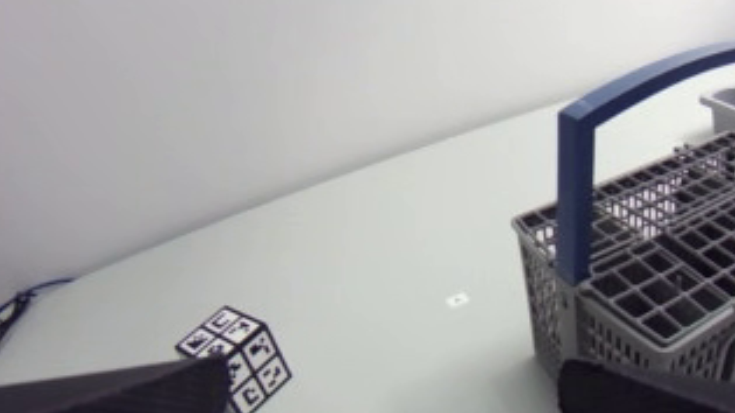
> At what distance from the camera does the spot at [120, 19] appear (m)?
About 0.636 meters.
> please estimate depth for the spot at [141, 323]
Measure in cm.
It's about 57.0 centimeters away.
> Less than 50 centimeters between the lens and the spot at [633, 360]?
yes
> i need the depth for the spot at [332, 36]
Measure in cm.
Its depth is about 72.5 centimeters.
